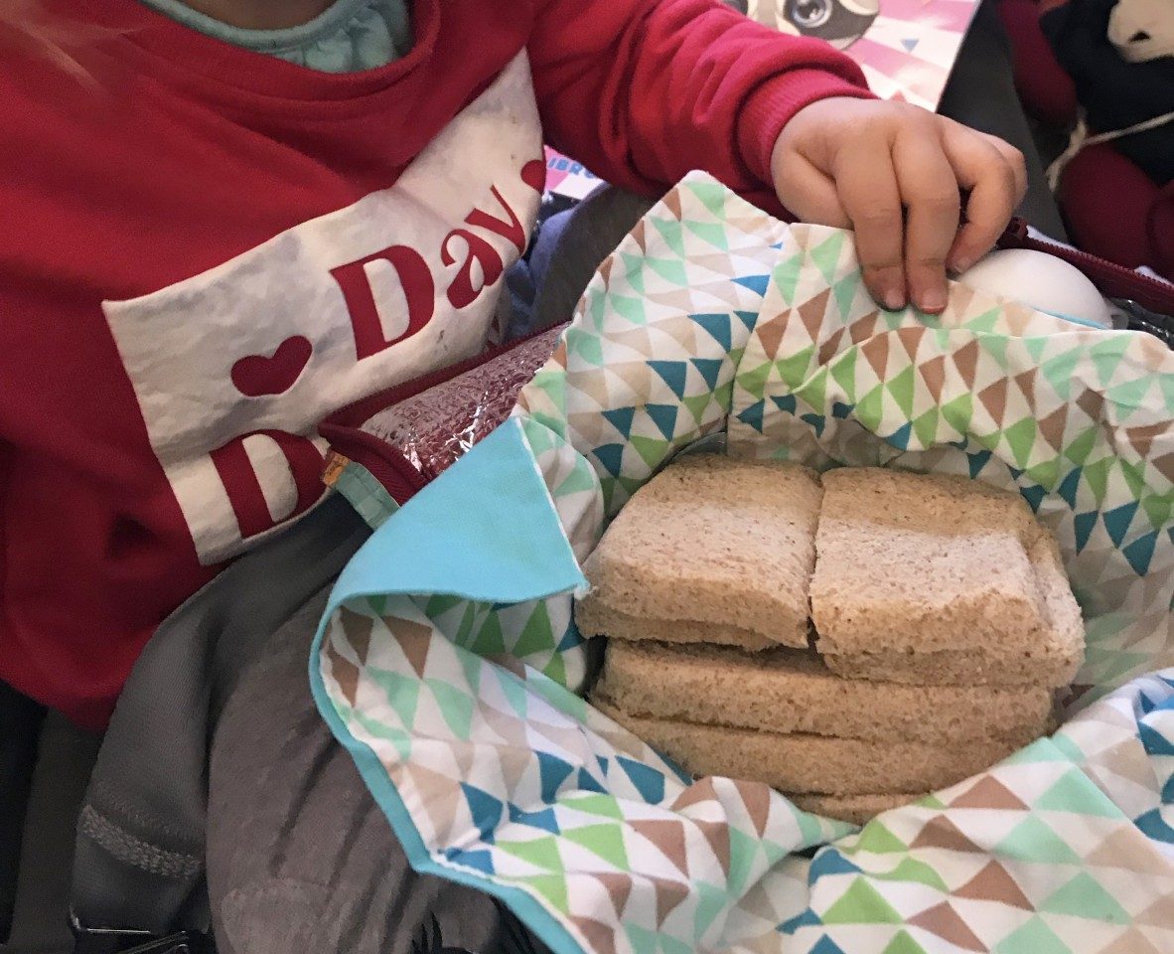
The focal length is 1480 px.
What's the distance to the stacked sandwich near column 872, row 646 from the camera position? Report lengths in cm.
About 34 centimeters.

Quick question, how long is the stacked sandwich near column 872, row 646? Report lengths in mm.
My estimate is 120 millimeters.

